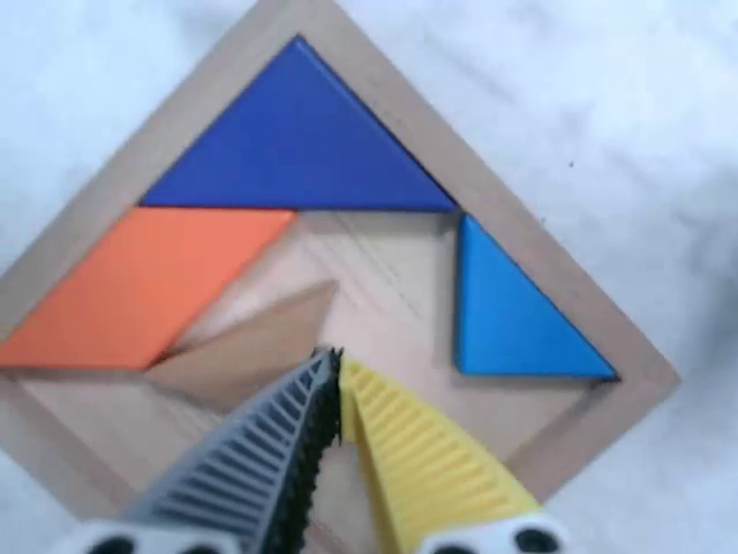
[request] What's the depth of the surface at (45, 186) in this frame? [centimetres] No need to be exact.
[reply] 12 centimetres
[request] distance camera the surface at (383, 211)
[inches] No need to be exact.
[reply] 5 inches
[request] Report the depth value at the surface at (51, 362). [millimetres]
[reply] 120 millimetres
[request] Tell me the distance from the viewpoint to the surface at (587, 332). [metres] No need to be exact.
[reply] 0.12 metres
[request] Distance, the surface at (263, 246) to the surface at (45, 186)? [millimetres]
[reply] 55 millimetres
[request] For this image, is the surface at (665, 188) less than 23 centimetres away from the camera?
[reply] yes
